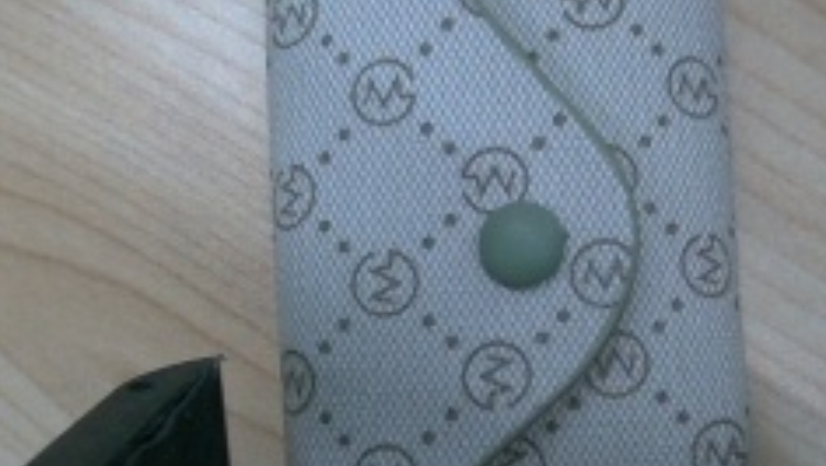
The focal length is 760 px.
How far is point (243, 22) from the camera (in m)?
0.123
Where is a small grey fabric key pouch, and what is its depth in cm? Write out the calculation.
Position in the image: (512, 257)
Endpoints: (278, 270), (733, 241)
Span in the image = √((733 - 278)² + (270 - 241)²) = 456 px
True span ≈ 6.0 cm
Distance from the camera = focal length · true span / span in the image = 760 · 6.0 / 456 = 10.0 cm
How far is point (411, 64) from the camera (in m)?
0.096
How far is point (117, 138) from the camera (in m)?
0.123
